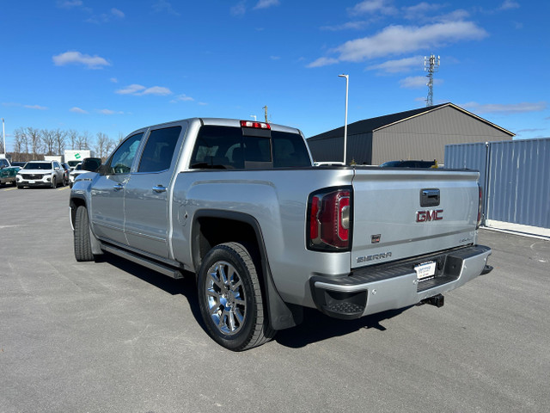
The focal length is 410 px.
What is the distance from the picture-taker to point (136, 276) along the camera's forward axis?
563 cm

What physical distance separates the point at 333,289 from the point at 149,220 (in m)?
2.54

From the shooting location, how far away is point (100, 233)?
5781 millimetres

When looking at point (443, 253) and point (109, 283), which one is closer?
point (443, 253)

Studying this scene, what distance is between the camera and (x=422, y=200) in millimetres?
3191

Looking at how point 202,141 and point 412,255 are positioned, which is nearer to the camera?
point 412,255

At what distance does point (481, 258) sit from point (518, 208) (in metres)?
7.57

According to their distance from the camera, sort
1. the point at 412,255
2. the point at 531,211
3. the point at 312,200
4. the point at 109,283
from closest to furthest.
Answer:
the point at 312,200 → the point at 412,255 → the point at 109,283 → the point at 531,211

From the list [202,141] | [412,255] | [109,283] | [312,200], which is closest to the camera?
[312,200]

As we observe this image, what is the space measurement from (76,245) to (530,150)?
9868 mm

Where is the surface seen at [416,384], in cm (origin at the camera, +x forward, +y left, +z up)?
(294, -101, -126)

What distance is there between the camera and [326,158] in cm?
5909

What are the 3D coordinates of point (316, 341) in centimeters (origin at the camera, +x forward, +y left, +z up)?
(365, -37, -119)

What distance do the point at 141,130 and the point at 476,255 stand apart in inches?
155

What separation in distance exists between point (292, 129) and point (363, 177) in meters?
2.66

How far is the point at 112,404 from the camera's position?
2.65 meters

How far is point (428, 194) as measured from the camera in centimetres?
324

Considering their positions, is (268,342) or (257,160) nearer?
(268,342)

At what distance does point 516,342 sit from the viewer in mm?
3711

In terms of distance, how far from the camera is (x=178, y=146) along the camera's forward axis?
13.9 feet

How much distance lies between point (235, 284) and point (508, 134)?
53.0 meters

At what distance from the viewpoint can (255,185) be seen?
3.16 meters

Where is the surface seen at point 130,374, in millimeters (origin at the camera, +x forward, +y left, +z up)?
(3025, 1060, -1230)
